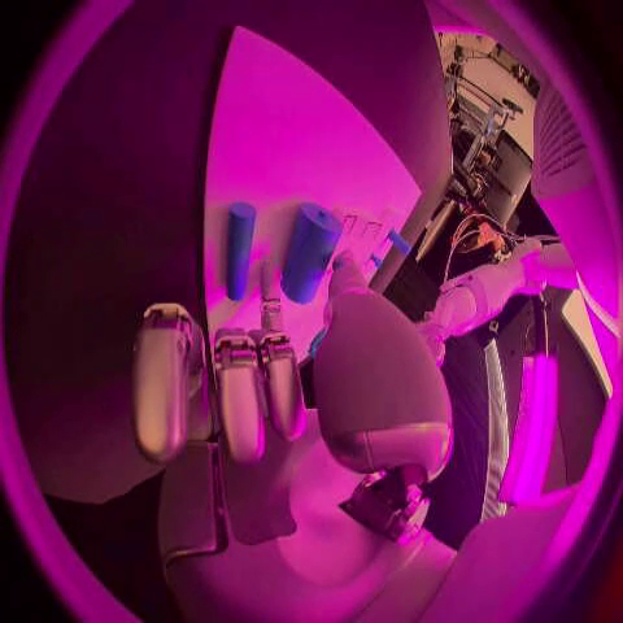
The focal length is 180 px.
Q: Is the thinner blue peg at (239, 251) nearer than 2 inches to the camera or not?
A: No.
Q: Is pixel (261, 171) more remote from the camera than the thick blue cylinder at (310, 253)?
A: No.
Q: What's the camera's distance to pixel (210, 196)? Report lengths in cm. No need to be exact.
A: Somewhere near 7 centimeters.
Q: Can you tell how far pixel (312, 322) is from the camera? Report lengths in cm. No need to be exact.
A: The camera is 29 centimeters from pixel (312, 322).
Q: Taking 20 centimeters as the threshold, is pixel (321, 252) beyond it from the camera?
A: No.
